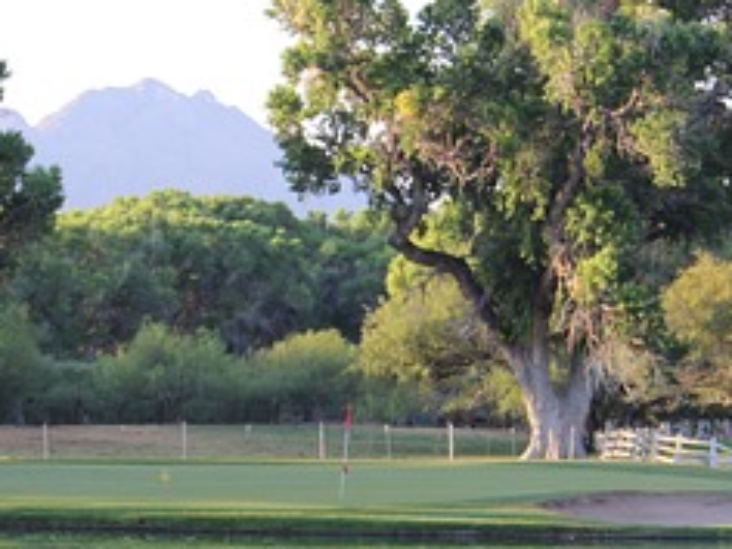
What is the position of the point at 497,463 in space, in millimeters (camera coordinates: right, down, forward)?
(3869, 5552, 64955)

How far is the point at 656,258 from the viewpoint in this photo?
7498 centimetres

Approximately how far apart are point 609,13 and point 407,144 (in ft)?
25.2

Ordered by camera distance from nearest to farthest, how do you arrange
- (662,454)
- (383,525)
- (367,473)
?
(383,525), (367,473), (662,454)

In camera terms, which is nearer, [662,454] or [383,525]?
[383,525]

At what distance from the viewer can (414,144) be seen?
72.5m

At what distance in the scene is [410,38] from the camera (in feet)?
237

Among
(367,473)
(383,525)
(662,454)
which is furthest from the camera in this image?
(662,454)

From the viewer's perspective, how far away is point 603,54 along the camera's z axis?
66983 mm

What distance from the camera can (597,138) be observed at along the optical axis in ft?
233

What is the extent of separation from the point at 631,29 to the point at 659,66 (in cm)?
142

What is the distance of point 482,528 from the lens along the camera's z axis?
4697 cm

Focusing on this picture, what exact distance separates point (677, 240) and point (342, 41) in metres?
13.4

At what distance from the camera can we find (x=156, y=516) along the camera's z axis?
48.2m

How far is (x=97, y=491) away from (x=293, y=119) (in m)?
21.5

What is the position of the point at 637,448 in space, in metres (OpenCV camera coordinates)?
(9.17, 5.87, 74.94)

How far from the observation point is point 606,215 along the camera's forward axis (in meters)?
69.5

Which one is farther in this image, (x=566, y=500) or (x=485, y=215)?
(x=485, y=215)

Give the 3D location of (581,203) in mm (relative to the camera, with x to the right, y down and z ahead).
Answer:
(6814, -2244, 70503)

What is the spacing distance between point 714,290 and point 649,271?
2792 mm

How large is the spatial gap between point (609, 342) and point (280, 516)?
25.1 m

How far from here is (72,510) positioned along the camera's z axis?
49.5 meters
